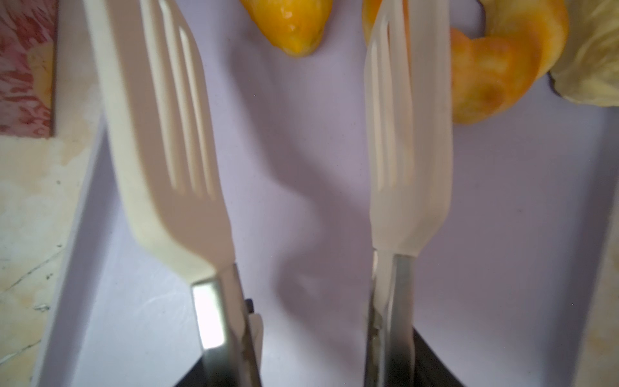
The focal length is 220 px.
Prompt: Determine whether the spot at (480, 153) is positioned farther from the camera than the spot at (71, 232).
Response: yes

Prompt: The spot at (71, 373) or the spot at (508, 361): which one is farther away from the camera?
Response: the spot at (508, 361)

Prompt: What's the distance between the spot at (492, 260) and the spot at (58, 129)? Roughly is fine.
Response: about 9 inches

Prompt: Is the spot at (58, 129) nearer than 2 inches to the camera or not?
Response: no

